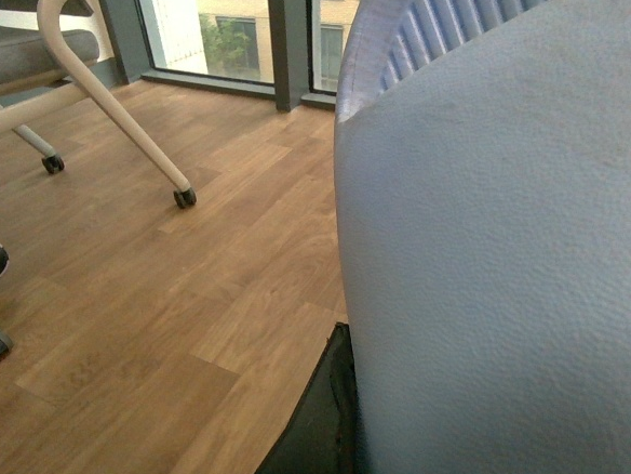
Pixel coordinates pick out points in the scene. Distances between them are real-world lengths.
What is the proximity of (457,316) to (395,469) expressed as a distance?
2.8cm

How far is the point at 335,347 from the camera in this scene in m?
0.076

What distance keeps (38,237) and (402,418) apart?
1135 millimetres

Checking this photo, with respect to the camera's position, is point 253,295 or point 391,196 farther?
point 253,295

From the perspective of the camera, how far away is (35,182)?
120.1 cm

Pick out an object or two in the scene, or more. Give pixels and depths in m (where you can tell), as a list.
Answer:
- white chair leg (115, 119)
- caster (184, 198): 1.074 m

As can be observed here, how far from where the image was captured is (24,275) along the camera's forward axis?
2.914 feet

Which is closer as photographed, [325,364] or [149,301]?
[325,364]

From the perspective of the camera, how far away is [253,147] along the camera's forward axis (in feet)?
4.441

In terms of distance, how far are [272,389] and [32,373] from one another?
1.301 feet

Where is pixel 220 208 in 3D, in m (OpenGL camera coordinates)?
(-0.233, 0.070, -1.071)

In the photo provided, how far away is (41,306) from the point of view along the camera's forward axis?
0.815 meters

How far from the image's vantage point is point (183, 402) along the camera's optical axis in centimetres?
63.5

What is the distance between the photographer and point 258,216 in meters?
1.037

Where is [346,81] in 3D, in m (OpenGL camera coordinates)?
(0.006, 0.030, -0.083)

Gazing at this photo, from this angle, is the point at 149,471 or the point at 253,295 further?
the point at 253,295

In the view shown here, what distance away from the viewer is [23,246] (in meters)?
0.969

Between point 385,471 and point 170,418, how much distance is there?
63.0 centimetres
